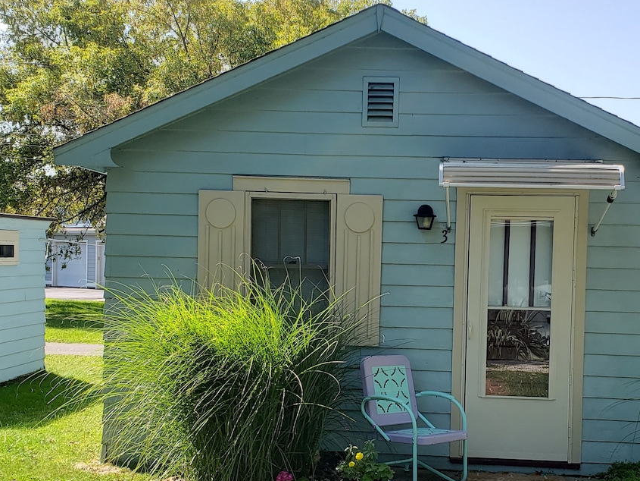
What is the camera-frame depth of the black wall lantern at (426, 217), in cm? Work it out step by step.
Opposite edges: (424, 204), (424, 230)
Actual size parallel to the image plane ~ 20.7 cm
Size in the image = 230 - 204 = 26 px
Focal length ~ 690 px
Distance = focal length * actual size / size in the image = 690 * 20.7 / 26 = 549.3 cm
